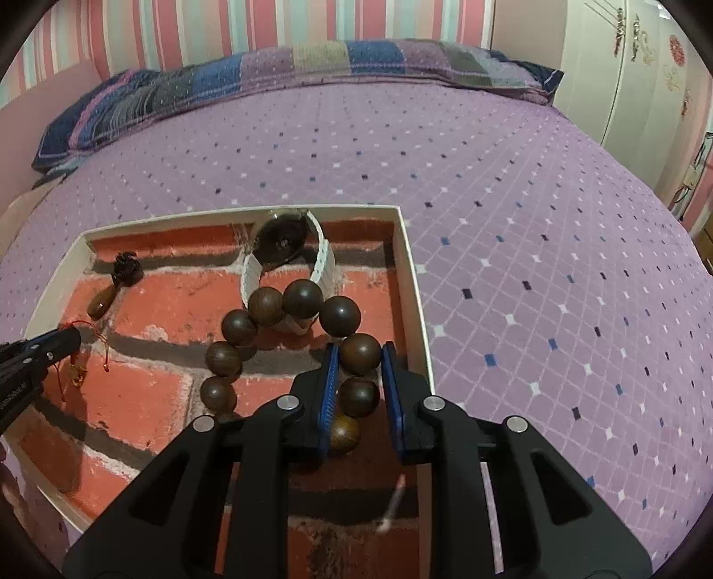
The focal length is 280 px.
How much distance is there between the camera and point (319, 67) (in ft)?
2.039

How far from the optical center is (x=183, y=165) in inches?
12.63

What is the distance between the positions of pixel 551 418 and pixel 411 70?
2.989 ft

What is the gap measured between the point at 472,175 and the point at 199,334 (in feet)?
1.027

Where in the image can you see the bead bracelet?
[285, 325]

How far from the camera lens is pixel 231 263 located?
0.646 feet

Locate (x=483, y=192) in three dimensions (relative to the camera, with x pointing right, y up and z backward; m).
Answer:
(0.137, 0.097, -0.261)

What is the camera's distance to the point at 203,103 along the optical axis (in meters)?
0.610

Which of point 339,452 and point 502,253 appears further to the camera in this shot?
point 502,253

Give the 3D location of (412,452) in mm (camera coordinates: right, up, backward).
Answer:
(15, -44, -61)

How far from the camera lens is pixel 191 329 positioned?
159 millimetres

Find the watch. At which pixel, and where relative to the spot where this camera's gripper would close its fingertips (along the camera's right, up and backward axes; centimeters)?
(285, 249), offset (-4.6, 5.9, -4.4)

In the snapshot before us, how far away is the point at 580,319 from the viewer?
0.160 metres

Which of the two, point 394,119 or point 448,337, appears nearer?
point 448,337

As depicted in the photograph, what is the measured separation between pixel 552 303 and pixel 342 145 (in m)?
0.298

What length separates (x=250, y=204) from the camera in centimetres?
24.7

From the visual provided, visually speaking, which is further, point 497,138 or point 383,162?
point 497,138

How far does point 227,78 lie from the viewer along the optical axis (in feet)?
1.950

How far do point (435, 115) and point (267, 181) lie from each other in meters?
0.360
